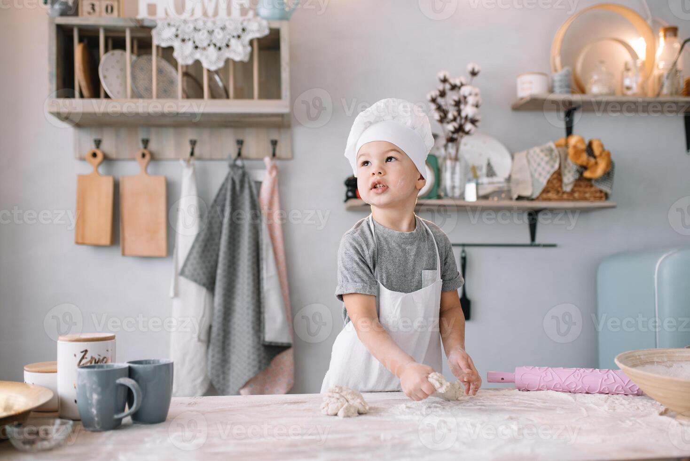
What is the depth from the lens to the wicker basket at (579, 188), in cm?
207.6
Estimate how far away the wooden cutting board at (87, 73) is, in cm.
184.7
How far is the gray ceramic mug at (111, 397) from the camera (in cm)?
70.8
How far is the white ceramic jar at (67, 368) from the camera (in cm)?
76.2
